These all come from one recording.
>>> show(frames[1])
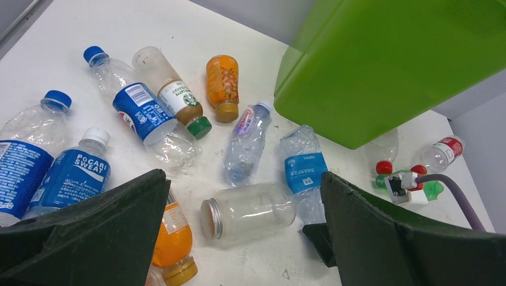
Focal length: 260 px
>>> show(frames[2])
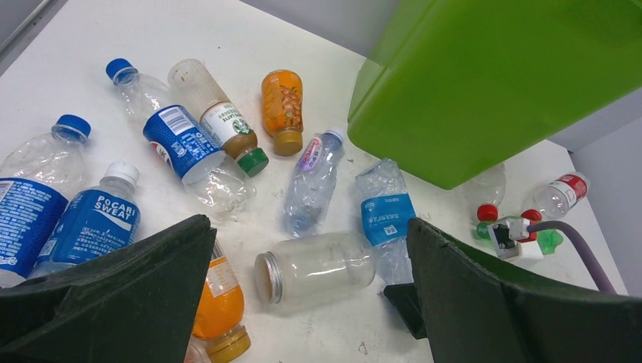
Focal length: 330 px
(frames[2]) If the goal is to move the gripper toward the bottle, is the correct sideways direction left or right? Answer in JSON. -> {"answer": "left"}
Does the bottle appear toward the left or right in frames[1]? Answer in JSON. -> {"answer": "left"}
